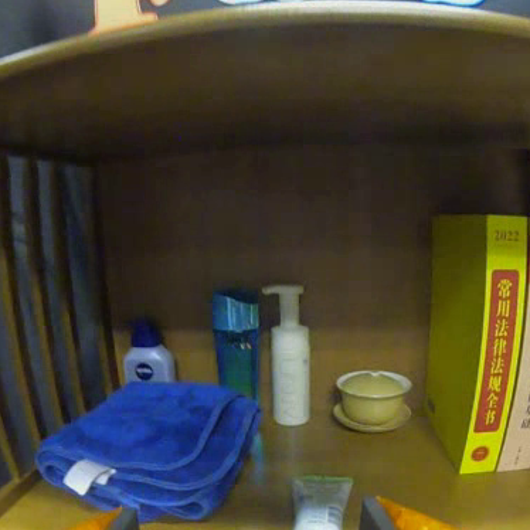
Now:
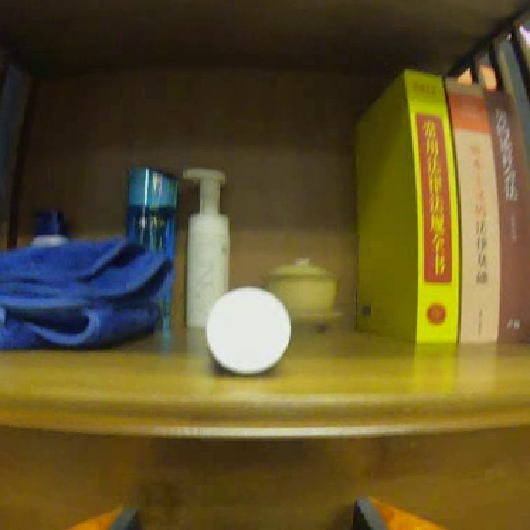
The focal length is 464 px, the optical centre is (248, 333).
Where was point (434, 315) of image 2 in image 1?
[478, 454]
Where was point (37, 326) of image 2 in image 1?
[164, 508]
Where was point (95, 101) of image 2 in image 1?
[166, 191]
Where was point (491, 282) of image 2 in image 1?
out of view
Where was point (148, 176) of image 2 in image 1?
[231, 303]
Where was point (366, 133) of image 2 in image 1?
[443, 244]
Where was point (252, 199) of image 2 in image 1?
[330, 289]
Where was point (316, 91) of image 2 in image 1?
[394, 178]
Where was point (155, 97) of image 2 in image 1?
[227, 187]
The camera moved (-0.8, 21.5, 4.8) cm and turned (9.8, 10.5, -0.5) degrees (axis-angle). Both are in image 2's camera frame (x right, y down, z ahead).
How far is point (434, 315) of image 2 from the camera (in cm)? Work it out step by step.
Same point in image 1: (478, 454)
Lens distortion: too large to triangulate
Depth ≈ 35.6 cm
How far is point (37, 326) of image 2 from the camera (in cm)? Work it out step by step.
Same point in image 1: (164, 508)
Lens distortion: too large to triangulate
Depth ≈ 24.8 cm
